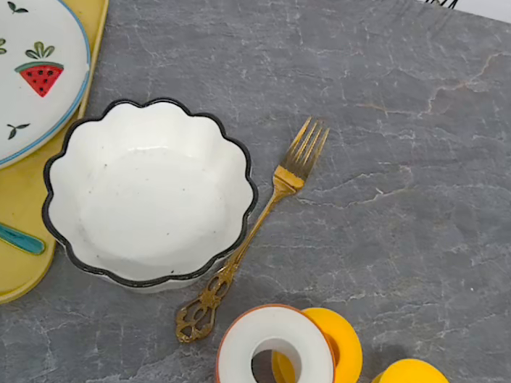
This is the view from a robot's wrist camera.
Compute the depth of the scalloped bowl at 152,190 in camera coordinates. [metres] 0.369 metres.
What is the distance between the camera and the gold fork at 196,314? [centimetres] 33.9 centimetres.
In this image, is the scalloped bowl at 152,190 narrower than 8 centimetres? No.
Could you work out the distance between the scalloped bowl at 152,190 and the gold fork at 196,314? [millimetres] 95 millimetres.
